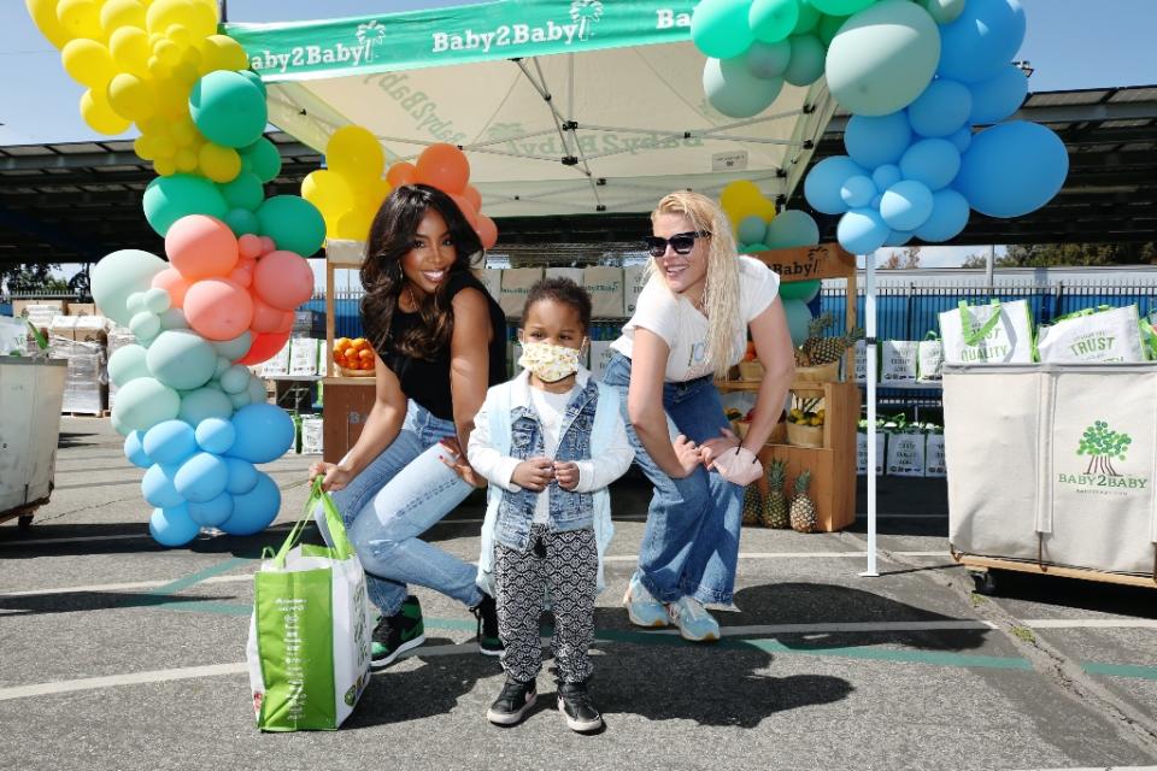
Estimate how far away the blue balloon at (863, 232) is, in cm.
438.7
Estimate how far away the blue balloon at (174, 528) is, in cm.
513.7
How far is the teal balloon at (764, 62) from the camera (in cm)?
439.8
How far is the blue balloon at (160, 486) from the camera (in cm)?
511.7
